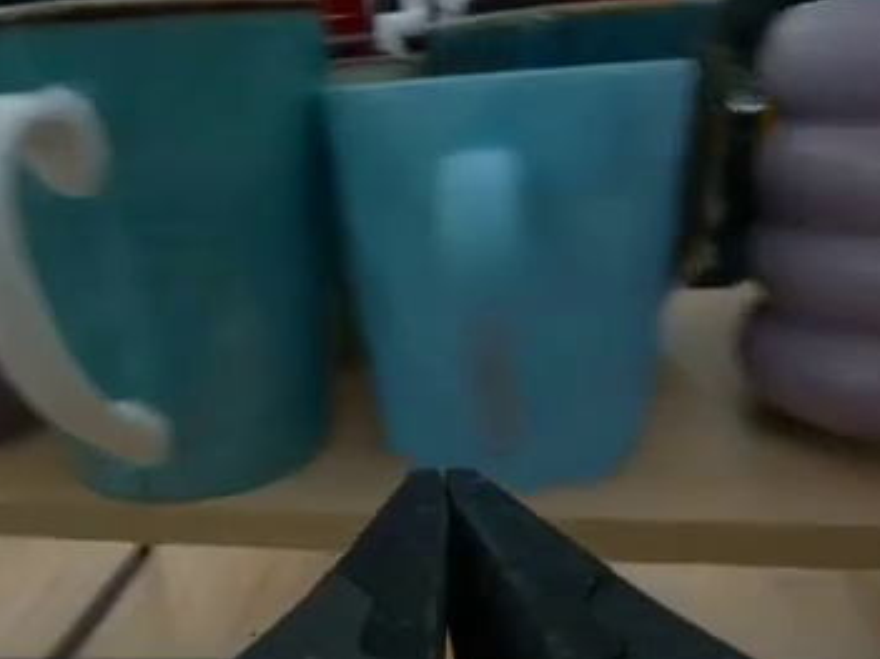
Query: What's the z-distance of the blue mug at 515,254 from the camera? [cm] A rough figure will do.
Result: ~17 centimetres.
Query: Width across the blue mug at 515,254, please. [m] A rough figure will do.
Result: ~0.08 metres.
